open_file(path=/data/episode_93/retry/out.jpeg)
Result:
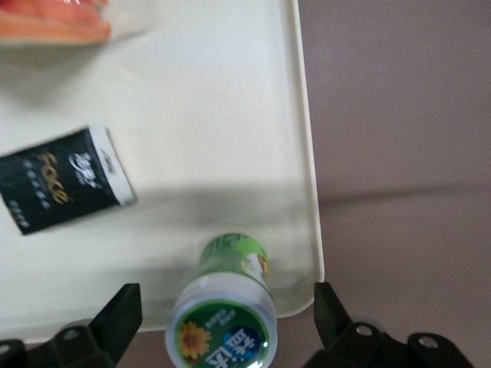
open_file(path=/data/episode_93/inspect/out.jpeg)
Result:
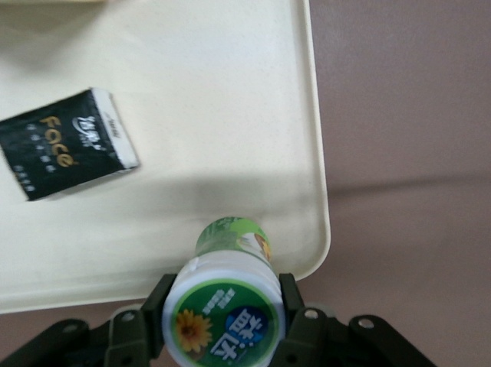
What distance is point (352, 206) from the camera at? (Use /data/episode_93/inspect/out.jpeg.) 21.7 centimetres
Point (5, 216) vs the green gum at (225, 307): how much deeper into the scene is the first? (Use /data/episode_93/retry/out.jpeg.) 8.5 centimetres
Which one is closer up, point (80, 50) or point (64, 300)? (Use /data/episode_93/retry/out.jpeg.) Point (80, 50)
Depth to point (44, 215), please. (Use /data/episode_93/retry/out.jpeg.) 18.7 centimetres
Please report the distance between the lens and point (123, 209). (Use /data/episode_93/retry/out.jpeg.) 21.6 centimetres
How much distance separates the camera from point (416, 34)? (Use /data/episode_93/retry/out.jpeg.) 19.1 centimetres
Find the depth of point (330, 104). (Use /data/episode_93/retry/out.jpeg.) 20.1 centimetres
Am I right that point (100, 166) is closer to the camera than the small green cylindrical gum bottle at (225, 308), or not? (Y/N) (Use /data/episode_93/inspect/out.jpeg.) N
